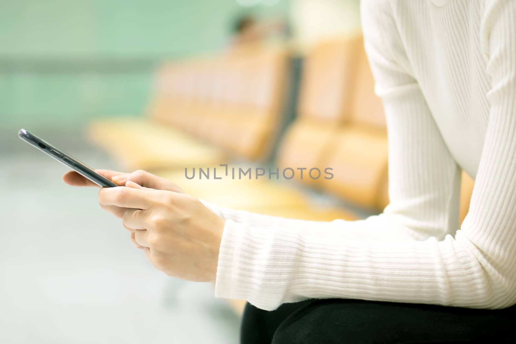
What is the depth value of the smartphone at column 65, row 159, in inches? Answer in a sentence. The depth is 31.8 inches.
